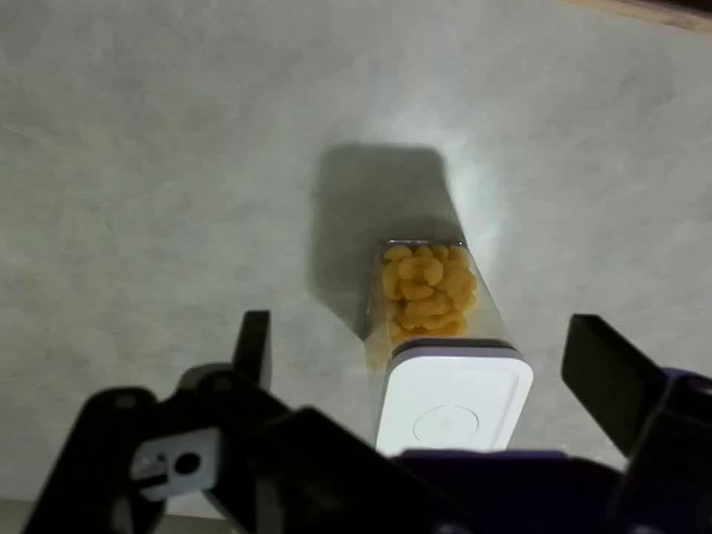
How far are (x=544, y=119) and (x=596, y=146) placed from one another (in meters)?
0.056

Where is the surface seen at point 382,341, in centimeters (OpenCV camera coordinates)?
(2.3, 6.7, 48.9)

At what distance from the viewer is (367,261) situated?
541 millimetres

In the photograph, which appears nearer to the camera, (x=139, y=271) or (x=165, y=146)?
(x=165, y=146)

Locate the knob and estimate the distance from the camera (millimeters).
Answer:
(447, 426), 437 millimeters

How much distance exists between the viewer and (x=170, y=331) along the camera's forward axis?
0.583 meters

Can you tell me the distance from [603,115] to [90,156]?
1.417 ft

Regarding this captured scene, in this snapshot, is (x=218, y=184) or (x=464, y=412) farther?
(x=218, y=184)

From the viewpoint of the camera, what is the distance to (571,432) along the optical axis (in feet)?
2.353

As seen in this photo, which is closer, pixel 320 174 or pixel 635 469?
pixel 635 469

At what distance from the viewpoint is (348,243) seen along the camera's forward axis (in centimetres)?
52.6

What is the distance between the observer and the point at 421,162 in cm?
47.7

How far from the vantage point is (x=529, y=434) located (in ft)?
2.358

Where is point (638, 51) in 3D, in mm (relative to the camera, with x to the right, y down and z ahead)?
(215, -165, 432)

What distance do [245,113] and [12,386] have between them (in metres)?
0.451

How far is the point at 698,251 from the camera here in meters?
0.554

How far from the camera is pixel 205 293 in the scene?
0.555m

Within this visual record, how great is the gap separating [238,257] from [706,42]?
42.5cm
